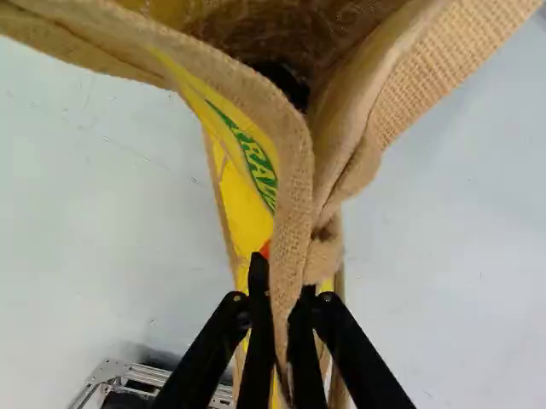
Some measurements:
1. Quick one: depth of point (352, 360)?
Approximately 9.4 cm.
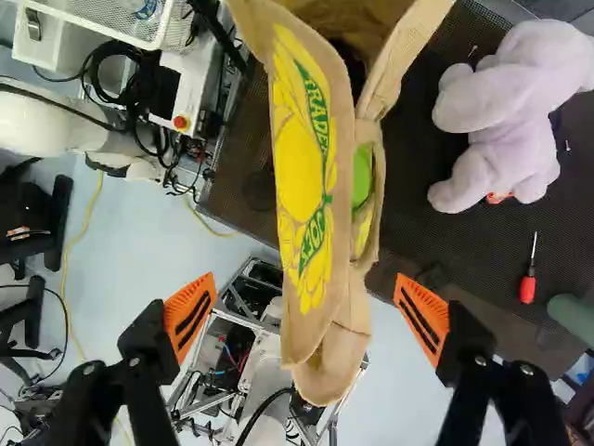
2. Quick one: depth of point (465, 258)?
Approximately 52.6 cm.
